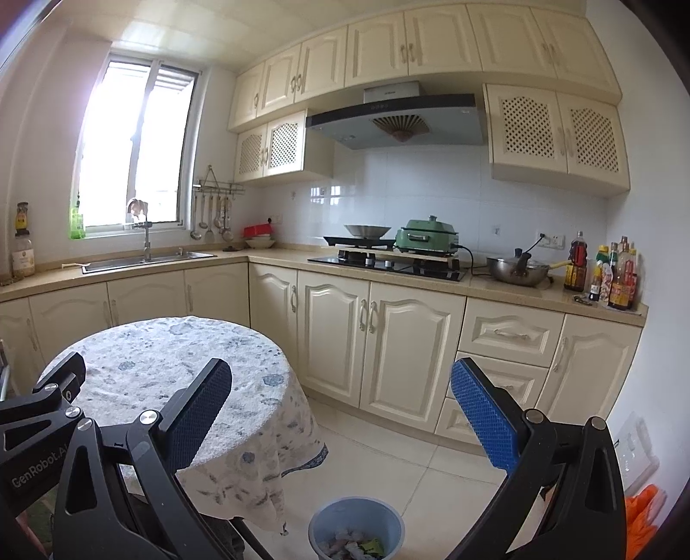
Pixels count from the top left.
From the lens, point [498, 90] is about 86 centimetres away.
Along the optical axis, point [208, 138] is offset behind point [375, 420] by 44 centimetres.
A straight line from point [360, 358] to point [329, 204] would be 114 centimetres long.
The distance from the camera to point [329, 204] comes out to 187 centimetres.
